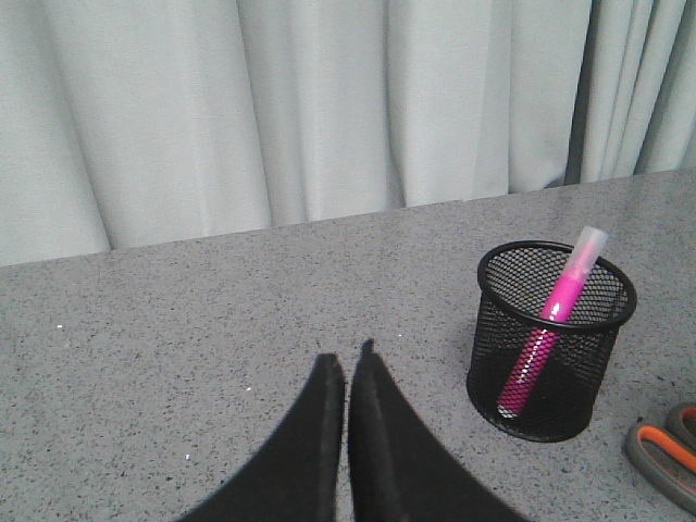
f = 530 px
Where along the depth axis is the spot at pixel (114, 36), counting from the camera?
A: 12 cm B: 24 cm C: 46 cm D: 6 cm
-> C
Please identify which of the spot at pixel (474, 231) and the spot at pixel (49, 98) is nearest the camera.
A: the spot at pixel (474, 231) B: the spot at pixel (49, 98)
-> B
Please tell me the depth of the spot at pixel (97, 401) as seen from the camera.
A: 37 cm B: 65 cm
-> A
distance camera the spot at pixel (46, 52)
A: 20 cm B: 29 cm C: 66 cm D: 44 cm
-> D
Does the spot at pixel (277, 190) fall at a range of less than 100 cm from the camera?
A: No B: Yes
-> B
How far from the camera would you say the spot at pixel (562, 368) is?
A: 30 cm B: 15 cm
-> A
